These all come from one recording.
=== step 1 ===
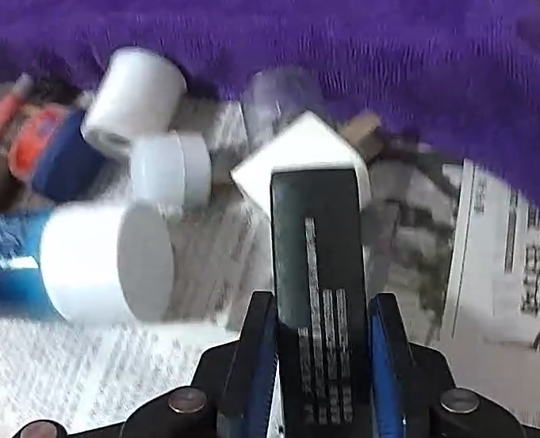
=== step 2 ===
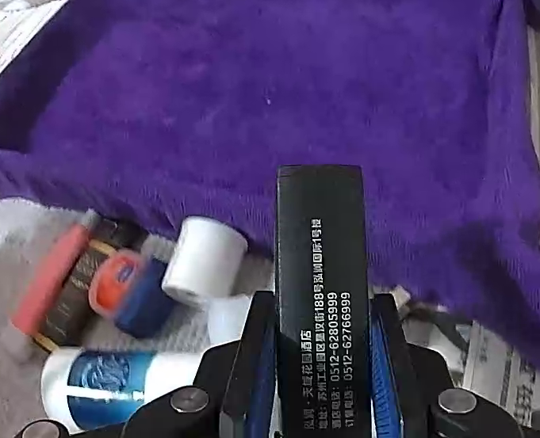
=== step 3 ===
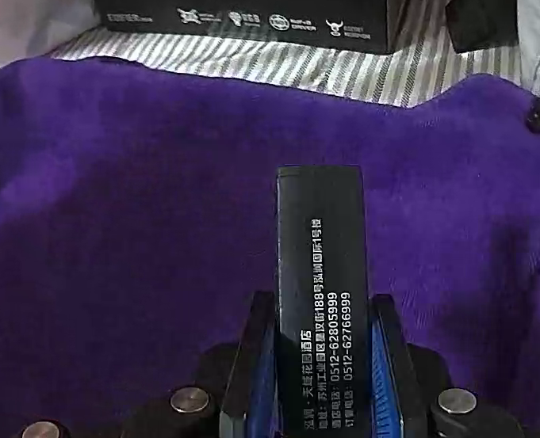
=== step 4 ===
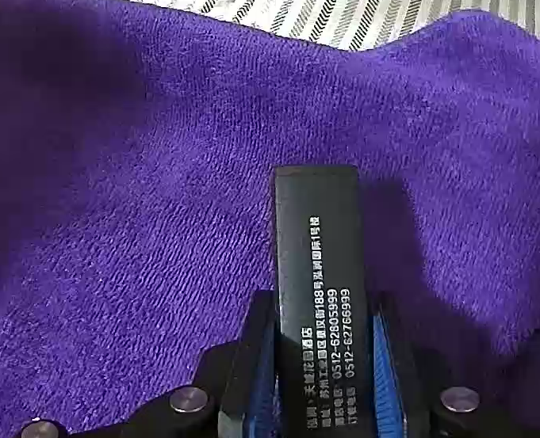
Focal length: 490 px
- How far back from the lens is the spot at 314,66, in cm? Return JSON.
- {"estimate_cm": 12.2}
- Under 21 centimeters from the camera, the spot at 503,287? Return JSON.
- {"estimate": true}
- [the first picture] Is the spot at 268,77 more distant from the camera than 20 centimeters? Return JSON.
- {"estimate": false}
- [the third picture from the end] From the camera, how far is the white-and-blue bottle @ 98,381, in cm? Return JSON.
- {"estimate_cm": 16.6}
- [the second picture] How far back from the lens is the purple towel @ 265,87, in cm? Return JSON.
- {"estimate_cm": 27.2}
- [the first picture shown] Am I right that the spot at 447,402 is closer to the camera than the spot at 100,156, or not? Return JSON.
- {"estimate": true}
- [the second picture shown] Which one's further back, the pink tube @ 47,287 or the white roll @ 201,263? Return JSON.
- {"estimate": "pink tube"}
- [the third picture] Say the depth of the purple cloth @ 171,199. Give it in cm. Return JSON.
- {"estimate_cm": 23.5}
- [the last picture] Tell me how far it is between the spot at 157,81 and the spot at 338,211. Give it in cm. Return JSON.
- {"estimate_cm": 7.3}
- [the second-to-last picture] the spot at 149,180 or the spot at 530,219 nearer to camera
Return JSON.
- {"estimate": "spot at 530,219"}
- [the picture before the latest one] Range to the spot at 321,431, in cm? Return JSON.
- {"estimate_cm": 10.2}
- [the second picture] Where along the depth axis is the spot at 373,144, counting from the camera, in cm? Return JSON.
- {"estimate_cm": 23.3}
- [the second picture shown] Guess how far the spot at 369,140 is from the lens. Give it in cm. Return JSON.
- {"estimate_cm": 23.4}
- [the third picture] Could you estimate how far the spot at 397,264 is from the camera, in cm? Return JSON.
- {"estimate_cm": 19.4}
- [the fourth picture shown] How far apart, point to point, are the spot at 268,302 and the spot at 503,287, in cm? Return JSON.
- {"estimate_cm": 5.9}
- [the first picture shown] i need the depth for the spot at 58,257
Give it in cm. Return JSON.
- {"estimate_cm": 12.3}
